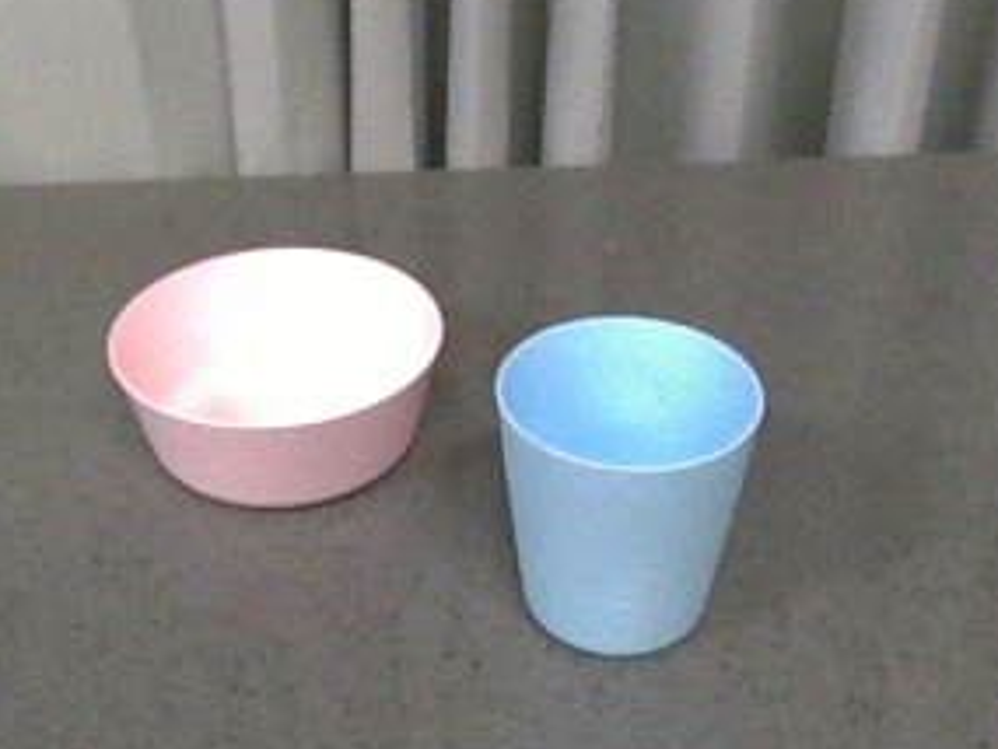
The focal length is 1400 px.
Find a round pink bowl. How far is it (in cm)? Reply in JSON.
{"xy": [274, 365], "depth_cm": 56.1}
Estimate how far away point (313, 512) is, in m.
0.493
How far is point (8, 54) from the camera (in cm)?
70.4
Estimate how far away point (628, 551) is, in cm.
40.0
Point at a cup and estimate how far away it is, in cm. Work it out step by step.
Location: (632, 418)
Edge pixels: (620, 317), (663, 647)
Span in the image = sqrt((663 - 620)**2 + (647 - 317)**2) = 333 px
Actual span ~ 10.3 cm
Depth = focal length * actual span / span in the image = 1400 * 10.3 / 333 = 43.3 cm
